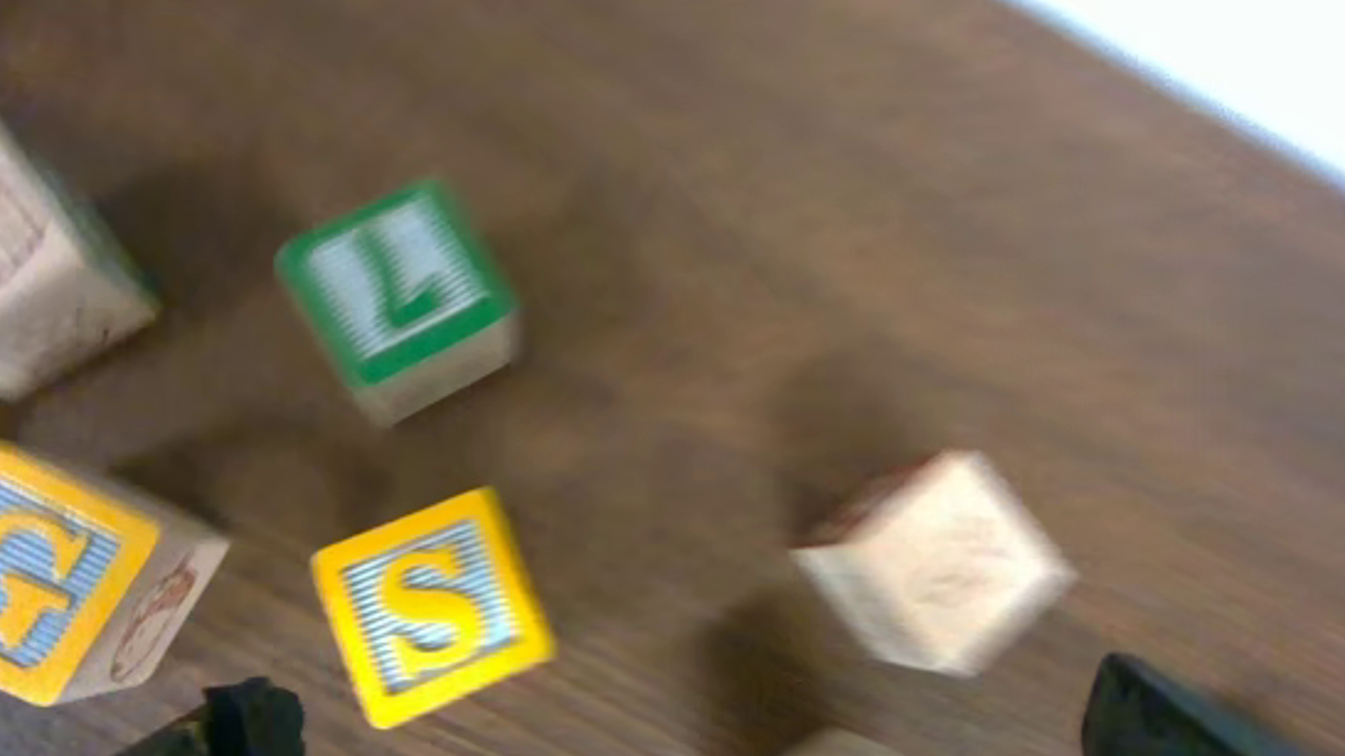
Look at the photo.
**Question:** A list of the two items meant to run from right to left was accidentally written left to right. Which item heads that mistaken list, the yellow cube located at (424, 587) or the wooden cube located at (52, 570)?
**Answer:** the wooden cube

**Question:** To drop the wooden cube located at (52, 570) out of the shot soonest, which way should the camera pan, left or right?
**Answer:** right

